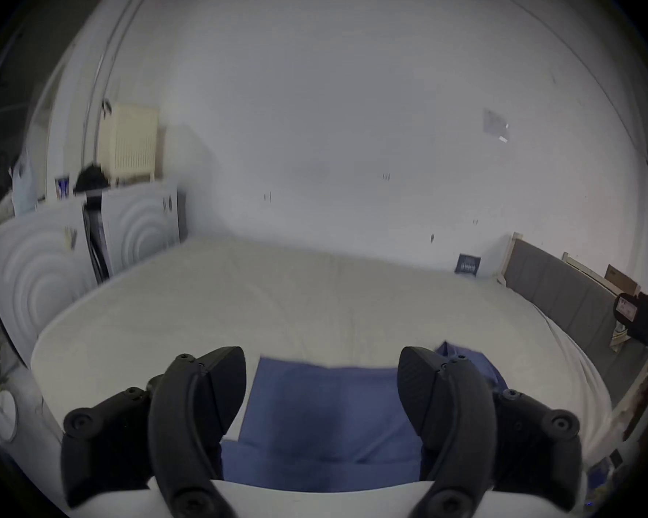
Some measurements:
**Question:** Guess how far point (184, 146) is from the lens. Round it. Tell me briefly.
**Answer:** The scene depth at point (184, 146) is 42 in.

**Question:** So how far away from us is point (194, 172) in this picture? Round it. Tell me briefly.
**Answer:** Looking through the camera, point (194, 172) is about 44 in away.

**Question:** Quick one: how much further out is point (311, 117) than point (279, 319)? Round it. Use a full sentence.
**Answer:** The distance from the camera to point (311, 117) exceeds that to point (279, 319) by 15 in.

